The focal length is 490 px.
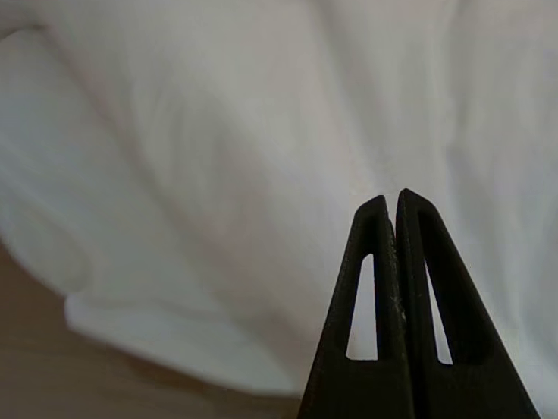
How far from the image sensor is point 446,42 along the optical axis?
11.81 inches

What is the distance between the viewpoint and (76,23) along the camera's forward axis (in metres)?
0.350

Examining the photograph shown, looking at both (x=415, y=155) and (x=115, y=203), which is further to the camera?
(x=115, y=203)

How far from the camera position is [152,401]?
0.827 metres

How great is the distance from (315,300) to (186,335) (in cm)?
29.9

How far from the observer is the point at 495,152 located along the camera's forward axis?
0.870ft

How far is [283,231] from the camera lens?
262 mm

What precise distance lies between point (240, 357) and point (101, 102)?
0.915 feet

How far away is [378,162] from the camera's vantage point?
27.4 cm

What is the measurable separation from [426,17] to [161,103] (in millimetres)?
173

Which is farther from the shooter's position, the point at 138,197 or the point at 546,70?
the point at 138,197

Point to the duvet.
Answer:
(470, 142)

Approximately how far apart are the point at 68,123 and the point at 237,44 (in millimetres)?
225

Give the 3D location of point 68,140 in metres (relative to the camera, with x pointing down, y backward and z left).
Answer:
(-0.058, -0.456, 0.176)

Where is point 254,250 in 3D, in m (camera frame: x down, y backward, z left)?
(0.023, -0.282, 0.012)

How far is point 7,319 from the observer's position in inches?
39.73

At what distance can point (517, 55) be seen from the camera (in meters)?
0.287
